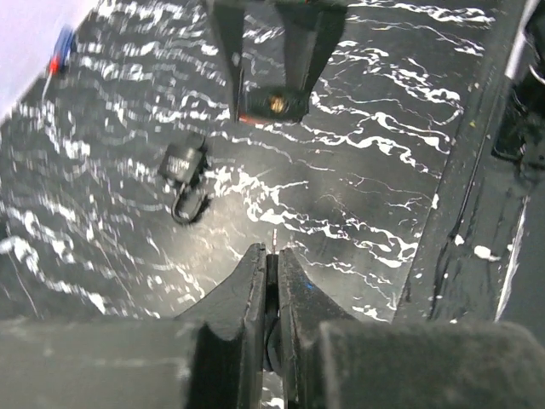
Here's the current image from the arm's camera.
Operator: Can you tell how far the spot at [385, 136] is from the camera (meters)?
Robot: 0.502m
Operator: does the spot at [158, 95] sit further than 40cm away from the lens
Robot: yes
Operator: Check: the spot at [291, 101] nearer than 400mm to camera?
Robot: yes
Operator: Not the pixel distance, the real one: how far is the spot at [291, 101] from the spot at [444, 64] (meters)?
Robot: 0.387m
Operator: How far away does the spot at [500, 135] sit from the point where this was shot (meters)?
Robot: 0.470m
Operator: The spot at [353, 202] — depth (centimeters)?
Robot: 47.3cm
